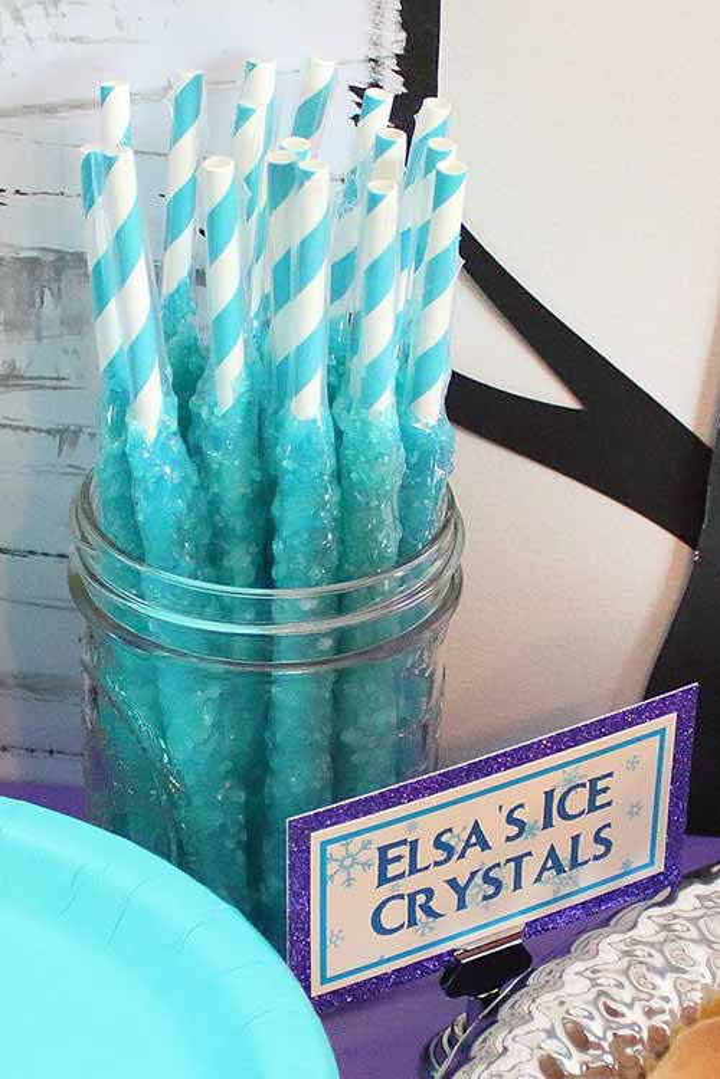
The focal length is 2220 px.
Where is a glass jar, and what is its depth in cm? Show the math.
Position in the image: (251, 702)
Edge pixels: (87, 750), (441, 646)
Size in pixels = √((441 - 87)² + (750 - 646)²) = 369 px
Physical size ≈ 7.7 cm
Depth = focal length · physical size / size in pixels = 2220 · 7.7 / 369 = 46.3 cm
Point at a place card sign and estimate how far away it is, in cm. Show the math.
Position in the image: (487, 850)
Edge pixels: (288, 937), (689, 761)
Size in pixels = √((689 - 288)² + (937 - 761)²) = 438 px
Physical size ≈ 9.2 cm
Depth = focal length · physical size / size in pixels = 2220 · 9.2 / 438 = 46.6 cm
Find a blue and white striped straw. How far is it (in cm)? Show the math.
Position in the image: (134, 294)
Edge pixels: (117, 150), (151, 440)
Size in pixels = √((151 - 117)² + (440 - 150)²) = 292 px
Physical size ≈ 5.6 cm
Depth = focal length · physical size / size in pixels = 2220 · 5.6 / 292 = 42.6 cm
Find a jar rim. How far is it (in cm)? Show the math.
Position in the image: (344, 587)
Edge pixels: (74, 538), (460, 553)
Size in pixels = √((460 - 74)² + (553 - 538)²) = 386 px
Physical size ≈ 7.9 cm
Depth = focal length · physical size / size in pixels = 2220 · 7.9 / 386 = 45.4 cm
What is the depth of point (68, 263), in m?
0.496
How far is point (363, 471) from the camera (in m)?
0.439
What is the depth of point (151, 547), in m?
0.445
